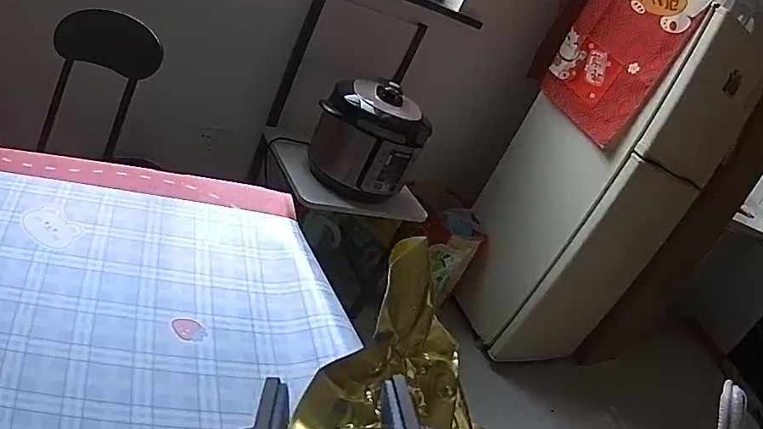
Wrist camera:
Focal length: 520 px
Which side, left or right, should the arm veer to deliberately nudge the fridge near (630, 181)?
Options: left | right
right

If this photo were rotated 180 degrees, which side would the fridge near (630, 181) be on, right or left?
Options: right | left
left

